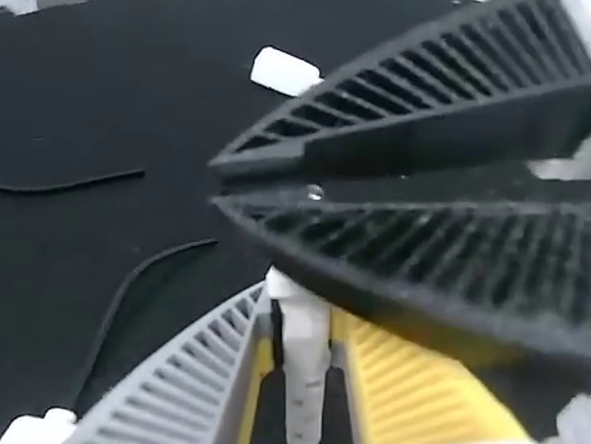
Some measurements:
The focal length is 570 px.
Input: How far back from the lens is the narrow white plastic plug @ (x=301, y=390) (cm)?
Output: 12.5 centimeters
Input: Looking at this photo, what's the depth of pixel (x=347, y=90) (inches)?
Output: 3.7 inches
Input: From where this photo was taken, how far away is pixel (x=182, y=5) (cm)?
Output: 53.3 centimeters
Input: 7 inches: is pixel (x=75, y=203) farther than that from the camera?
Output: yes
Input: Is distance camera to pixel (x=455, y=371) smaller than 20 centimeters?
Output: yes
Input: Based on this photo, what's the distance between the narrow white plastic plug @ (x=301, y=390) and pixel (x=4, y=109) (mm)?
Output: 352 millimeters
